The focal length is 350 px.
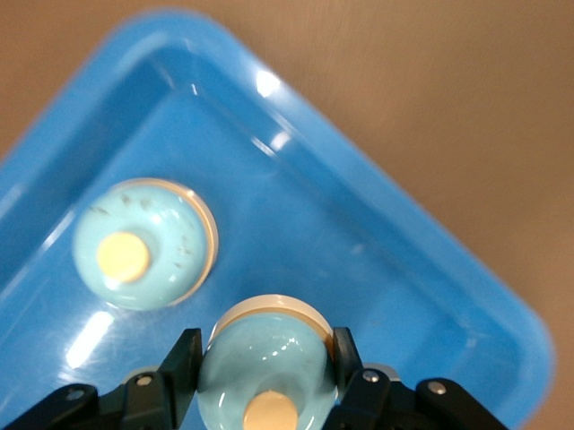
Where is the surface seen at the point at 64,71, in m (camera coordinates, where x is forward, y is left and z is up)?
(0.175, 0.114, 0.074)

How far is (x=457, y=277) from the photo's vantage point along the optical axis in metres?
0.163

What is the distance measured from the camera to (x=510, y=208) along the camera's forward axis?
0.640ft

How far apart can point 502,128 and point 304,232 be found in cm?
12.4

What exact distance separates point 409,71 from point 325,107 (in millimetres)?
50

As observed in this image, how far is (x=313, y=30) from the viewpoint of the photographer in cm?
18.1

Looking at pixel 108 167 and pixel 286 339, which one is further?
pixel 108 167

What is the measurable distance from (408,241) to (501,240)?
7.3cm

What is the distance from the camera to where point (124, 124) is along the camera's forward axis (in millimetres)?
166

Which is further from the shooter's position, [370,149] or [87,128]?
[370,149]

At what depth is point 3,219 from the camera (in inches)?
5.86

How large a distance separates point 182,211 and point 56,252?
81 mm

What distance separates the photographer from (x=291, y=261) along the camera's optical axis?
0.188 m

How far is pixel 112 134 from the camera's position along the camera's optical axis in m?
0.165

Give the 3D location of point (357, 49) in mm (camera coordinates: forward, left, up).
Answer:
(183, -36, 89)

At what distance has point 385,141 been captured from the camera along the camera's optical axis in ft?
0.616

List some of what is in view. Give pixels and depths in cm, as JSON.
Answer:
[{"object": "pale blue bell", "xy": [266, 362], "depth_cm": 12.8}]

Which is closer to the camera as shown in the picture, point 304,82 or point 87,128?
point 87,128
